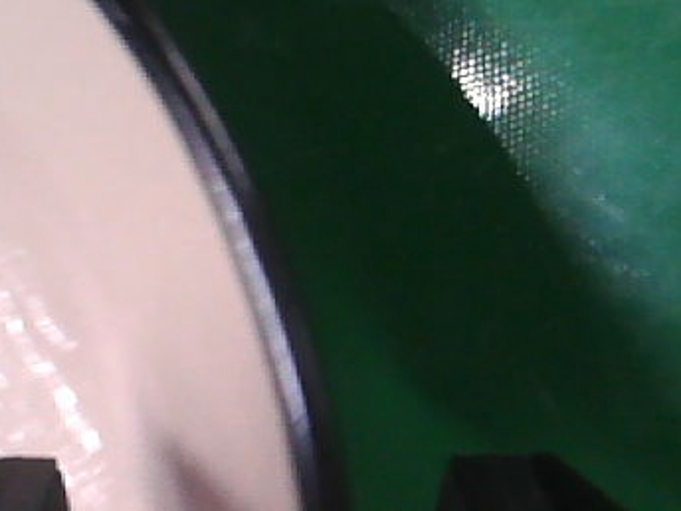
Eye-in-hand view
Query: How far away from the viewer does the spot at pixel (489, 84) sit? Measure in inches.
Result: 5.6 in
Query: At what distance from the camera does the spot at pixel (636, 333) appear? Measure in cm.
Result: 13.6 cm
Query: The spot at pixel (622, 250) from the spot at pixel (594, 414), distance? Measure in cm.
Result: 2.3 cm
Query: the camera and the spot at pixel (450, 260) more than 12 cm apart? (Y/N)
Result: Y
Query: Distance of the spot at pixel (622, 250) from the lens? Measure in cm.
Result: 13.6 cm
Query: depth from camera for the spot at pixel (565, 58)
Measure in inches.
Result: 5.4 in
